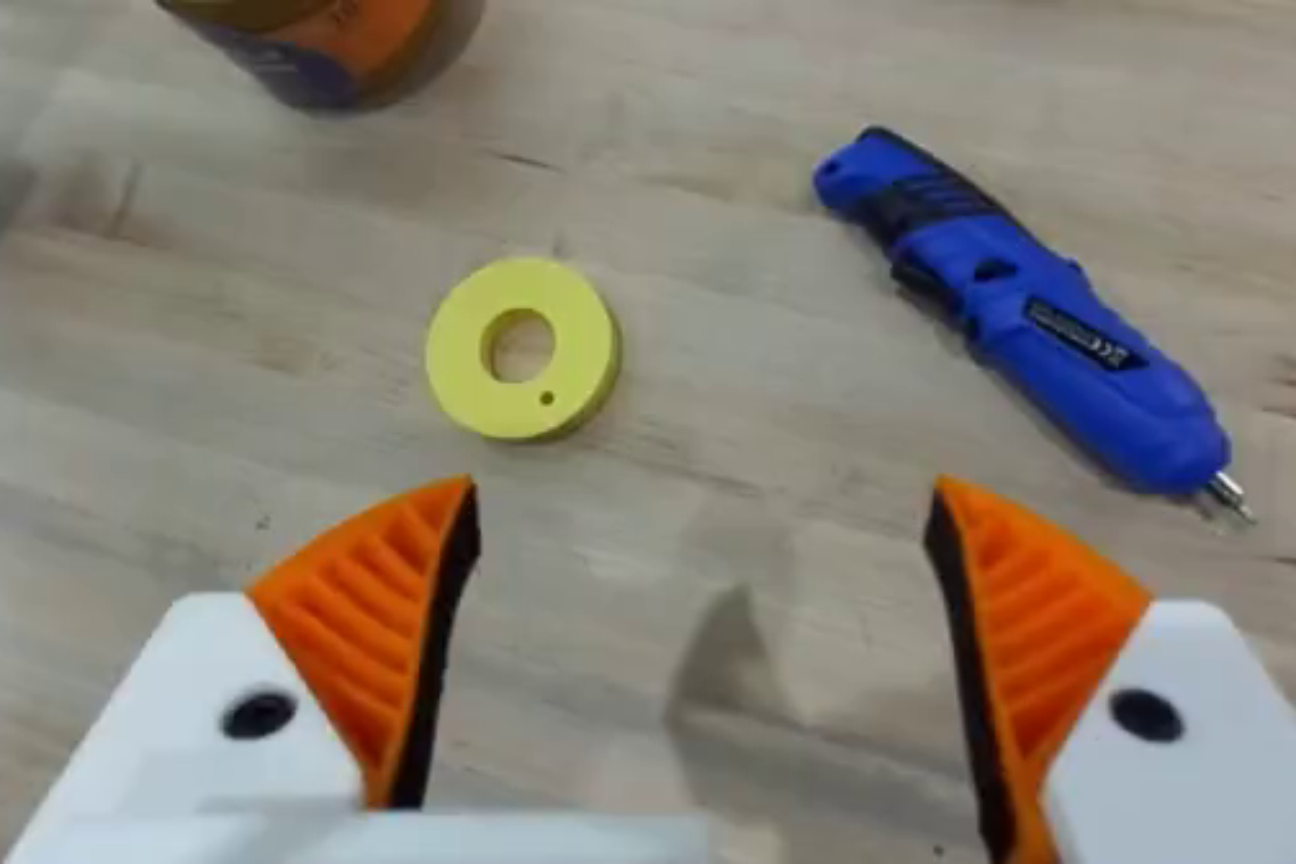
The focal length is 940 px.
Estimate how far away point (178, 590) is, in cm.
45.3
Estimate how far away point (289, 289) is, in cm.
48.0
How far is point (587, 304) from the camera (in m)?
0.435
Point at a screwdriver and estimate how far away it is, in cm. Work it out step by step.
Location: (1027, 304)
Endpoints: (851, 142), (1240, 518)
Apparent size = √((1240 - 851)² + (518 - 142)²) = 541 px
True size ≈ 22.8 cm
Distance = focal length × true size / apparent size = 940 × 22.8 / 541 = 39.6 cm
